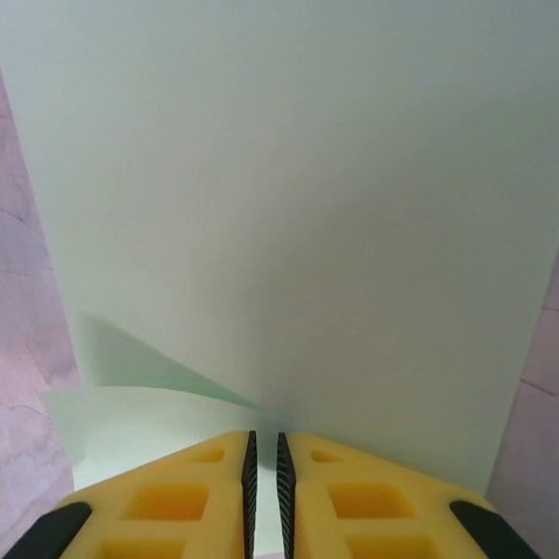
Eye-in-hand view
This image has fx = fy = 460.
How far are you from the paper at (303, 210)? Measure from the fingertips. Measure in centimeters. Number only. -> 5.0
